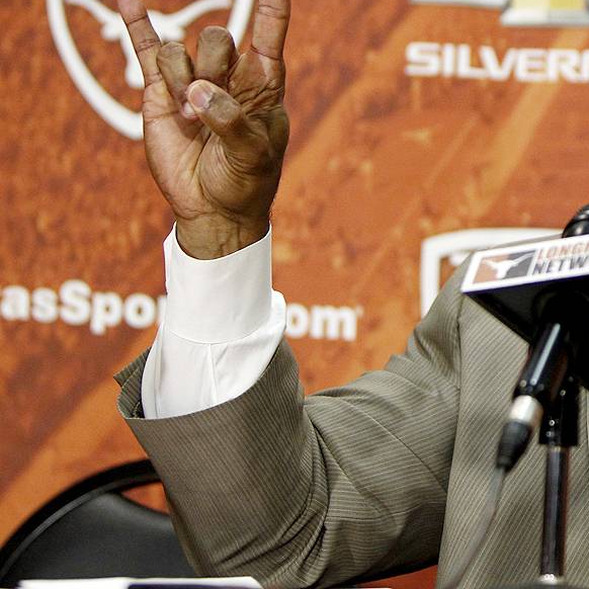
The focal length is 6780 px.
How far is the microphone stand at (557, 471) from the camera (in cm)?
449.1
